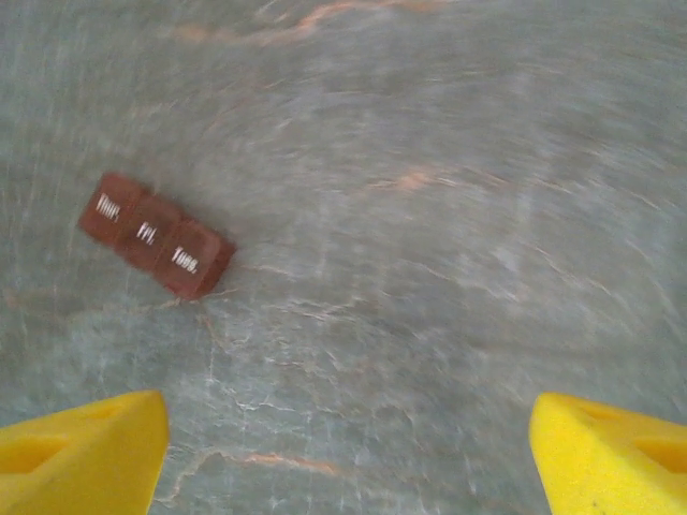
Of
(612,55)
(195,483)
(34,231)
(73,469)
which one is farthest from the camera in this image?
(34,231)

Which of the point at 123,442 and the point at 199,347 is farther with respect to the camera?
the point at 199,347

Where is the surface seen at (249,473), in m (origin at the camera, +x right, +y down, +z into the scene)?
(-0.057, 0.128, 0.243)

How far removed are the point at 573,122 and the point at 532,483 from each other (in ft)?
0.624

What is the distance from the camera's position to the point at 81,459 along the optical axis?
2.54 inches

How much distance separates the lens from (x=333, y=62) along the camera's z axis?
0.243 m

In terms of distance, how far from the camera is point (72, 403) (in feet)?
0.865

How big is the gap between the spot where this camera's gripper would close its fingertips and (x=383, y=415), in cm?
14.9

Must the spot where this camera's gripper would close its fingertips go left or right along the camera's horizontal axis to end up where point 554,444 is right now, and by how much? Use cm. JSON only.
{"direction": "right", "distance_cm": 4.1}

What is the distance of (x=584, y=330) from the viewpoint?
0.706 ft

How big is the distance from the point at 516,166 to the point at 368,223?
85mm

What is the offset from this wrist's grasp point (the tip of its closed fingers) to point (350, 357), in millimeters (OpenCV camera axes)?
(1, 23, 142)

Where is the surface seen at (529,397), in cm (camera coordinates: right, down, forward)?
(9.5, 7.5, 21.9)

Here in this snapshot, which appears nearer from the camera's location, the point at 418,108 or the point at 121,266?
the point at 418,108

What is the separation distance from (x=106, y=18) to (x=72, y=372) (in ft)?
0.751

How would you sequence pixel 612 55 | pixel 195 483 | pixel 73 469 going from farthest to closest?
pixel 195 483 → pixel 612 55 → pixel 73 469

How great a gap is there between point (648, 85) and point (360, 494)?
0.266 meters

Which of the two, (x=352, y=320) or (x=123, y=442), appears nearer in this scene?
(x=123, y=442)

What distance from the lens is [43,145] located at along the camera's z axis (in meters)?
0.274

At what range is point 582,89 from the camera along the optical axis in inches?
8.64

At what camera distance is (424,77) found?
9.19 inches

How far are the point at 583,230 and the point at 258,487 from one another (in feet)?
0.755

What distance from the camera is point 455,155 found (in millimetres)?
229

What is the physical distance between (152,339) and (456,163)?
20.8 cm

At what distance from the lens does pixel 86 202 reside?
0.267m

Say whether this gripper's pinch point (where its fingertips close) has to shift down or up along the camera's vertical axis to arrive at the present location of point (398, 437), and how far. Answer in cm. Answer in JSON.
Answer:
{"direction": "down", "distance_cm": 6.5}

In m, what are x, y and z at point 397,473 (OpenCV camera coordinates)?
(0.027, 0.120, 0.229)
